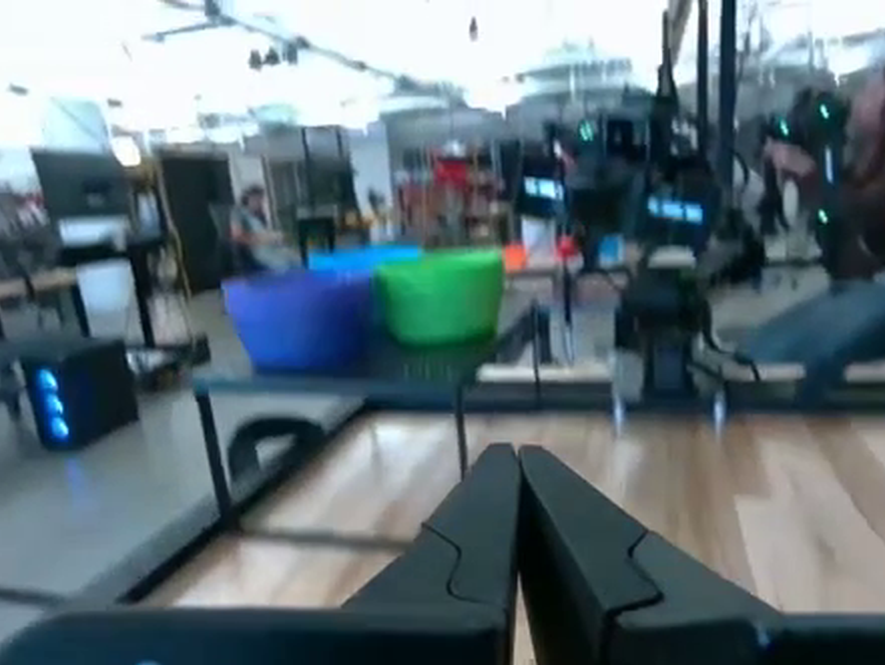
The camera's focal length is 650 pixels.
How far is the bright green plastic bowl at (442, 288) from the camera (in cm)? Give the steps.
Physical size: about 10.2 cm
Opposite edges: (380, 300), (501, 296)
Apparent size = sqrt((501 - 380)^2 + (300 - 296)^2) = 121 px
Distance = focal length * physical size / apparent size = 650 * 10.2 / 121 = 54.8 cm
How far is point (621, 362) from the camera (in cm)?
75.3
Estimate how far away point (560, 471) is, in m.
0.095
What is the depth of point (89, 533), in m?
2.160
